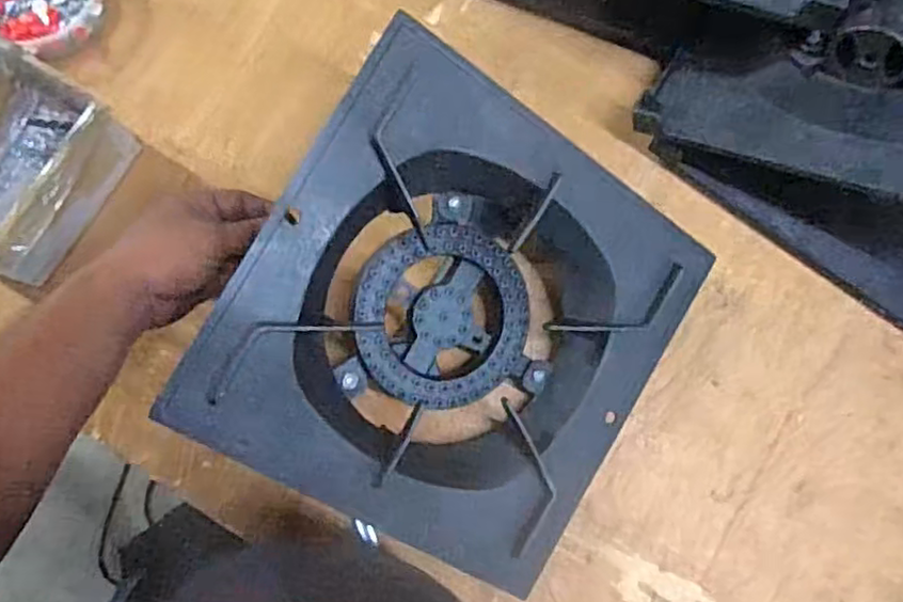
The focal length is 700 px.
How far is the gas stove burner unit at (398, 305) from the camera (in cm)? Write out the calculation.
Edges: (539, 116), (320, 506)
Physical size ≈ 32.6 cm
Size in the image = √((539 - 320)² + (506 - 116)²) = 447 px
Distance = focal length · physical size / size in the image = 700 · 32.6 / 447 = 51.1 cm
